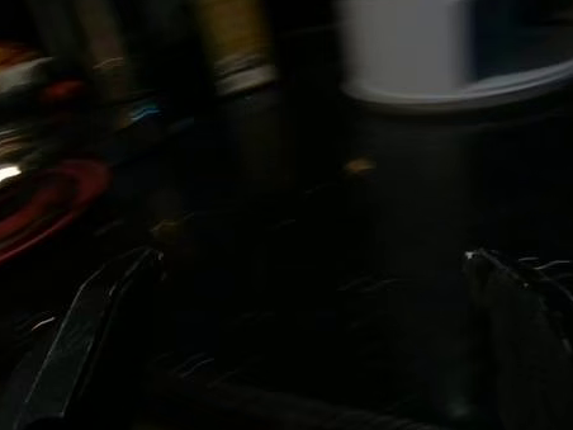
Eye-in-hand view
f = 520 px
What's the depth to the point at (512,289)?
around 9cm
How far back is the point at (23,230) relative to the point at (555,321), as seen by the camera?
around 30cm
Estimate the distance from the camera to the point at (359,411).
around 19cm
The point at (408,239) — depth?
around 29cm
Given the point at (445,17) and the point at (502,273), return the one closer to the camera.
the point at (502,273)
